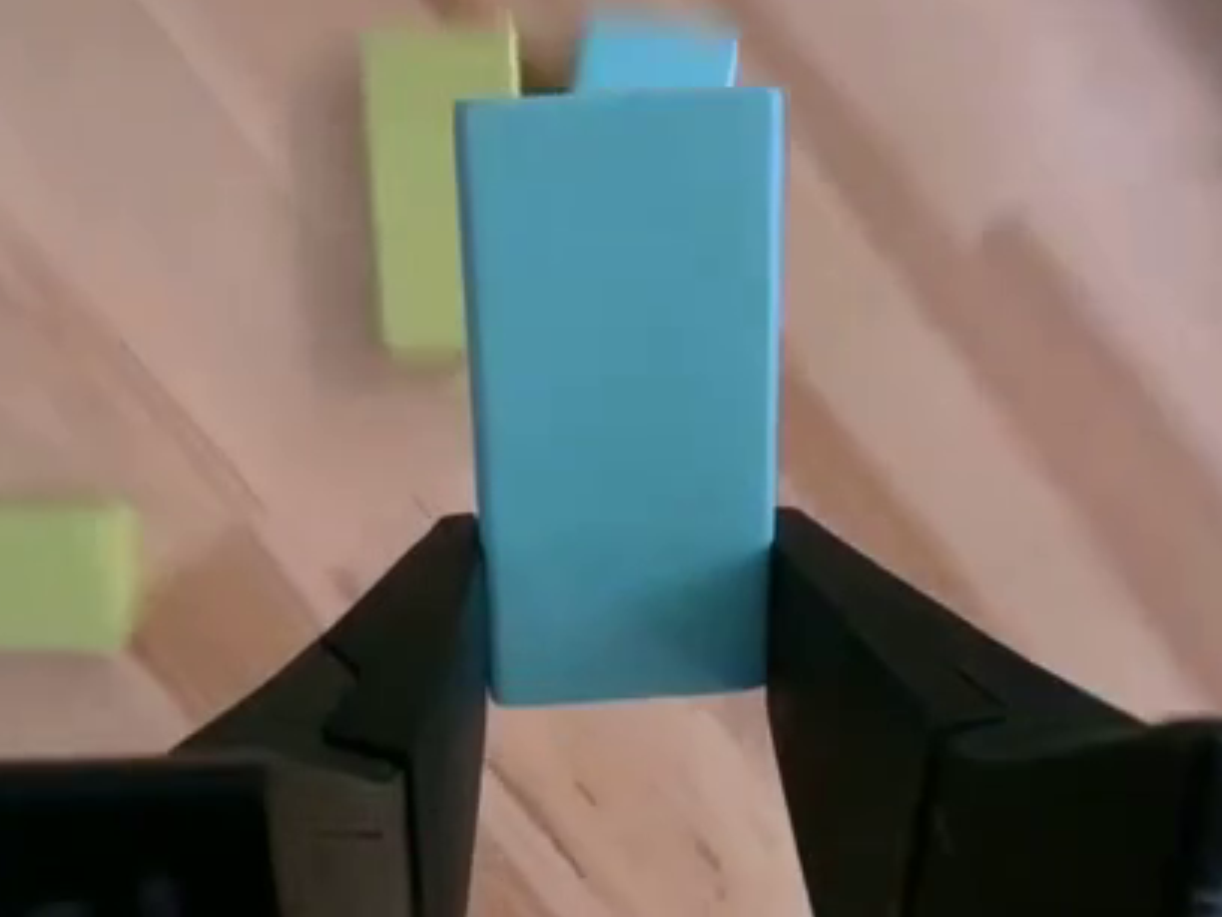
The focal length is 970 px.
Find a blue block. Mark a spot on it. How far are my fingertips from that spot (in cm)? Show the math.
Where the fingertips would meet: pixel (616, 555), depth: about 10.9 cm
Blue block: pixel (627, 388), depth: about 9.0 cm
Ahead = object depth - fingertip depth = 9.0 - 10.9 = -1.9 cm
Right of the fingertips: about -0.1 cm
Down from the fingertips: about -1.9 cm
Straight-line distance = sqrt(ahead^2 + right^2 + down^2) = sqrt((-1.9)^2 + (-0.1)^2 + (-1.9)^2) = 2.7 cm
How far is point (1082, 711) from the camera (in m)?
0.064
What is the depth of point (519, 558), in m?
0.094
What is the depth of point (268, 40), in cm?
19.4
